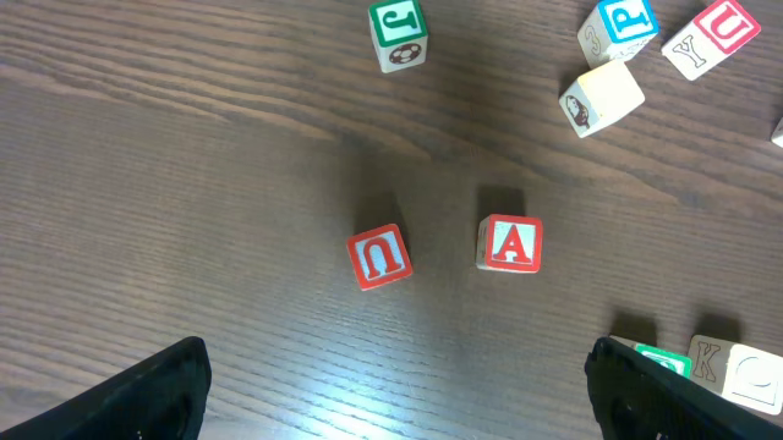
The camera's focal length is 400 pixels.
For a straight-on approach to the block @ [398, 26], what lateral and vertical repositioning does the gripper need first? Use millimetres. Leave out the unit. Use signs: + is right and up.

(3, 72)

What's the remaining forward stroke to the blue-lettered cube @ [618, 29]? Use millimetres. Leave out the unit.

189

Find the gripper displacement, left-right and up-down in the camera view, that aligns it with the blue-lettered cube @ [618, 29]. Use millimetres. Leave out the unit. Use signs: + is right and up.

(133, 71)

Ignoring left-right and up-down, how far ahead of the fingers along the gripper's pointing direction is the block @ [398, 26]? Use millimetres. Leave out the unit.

193

